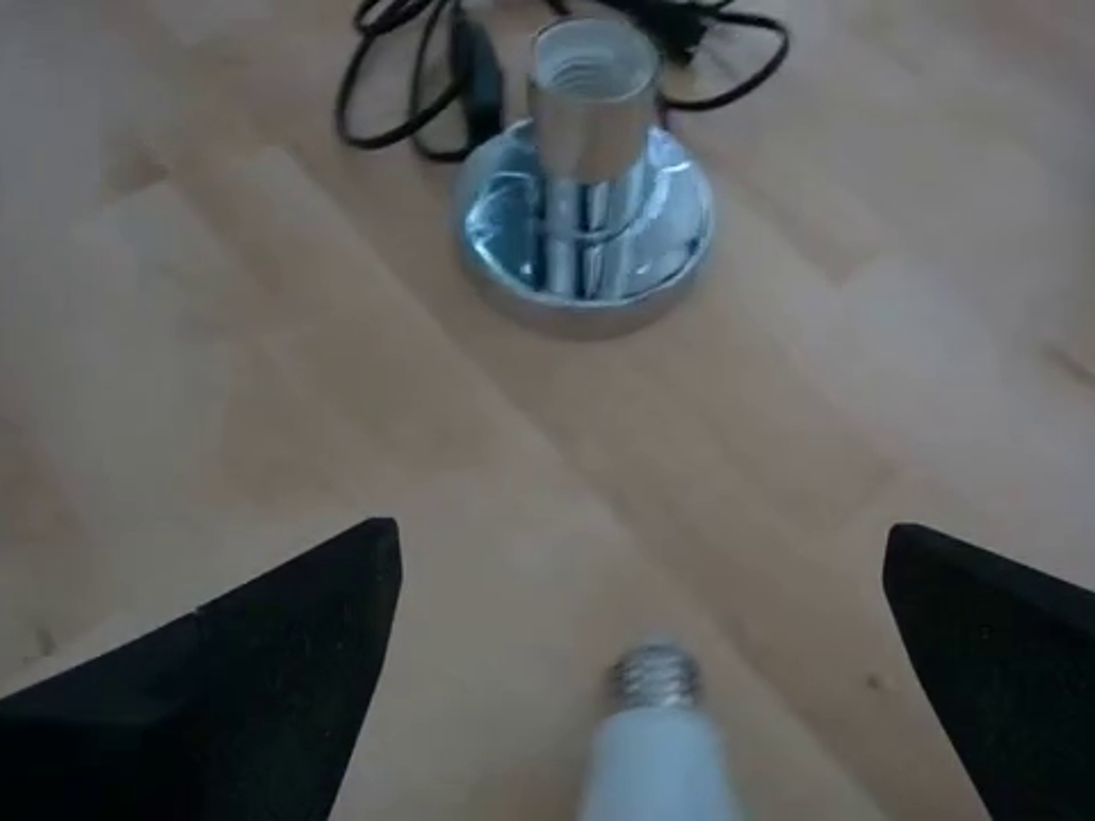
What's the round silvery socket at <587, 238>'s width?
About 87 mm.
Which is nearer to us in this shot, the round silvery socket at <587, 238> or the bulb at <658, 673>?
The bulb is closer to the camera.
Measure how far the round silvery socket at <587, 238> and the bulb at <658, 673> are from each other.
Roughly 147 mm in a straight line.
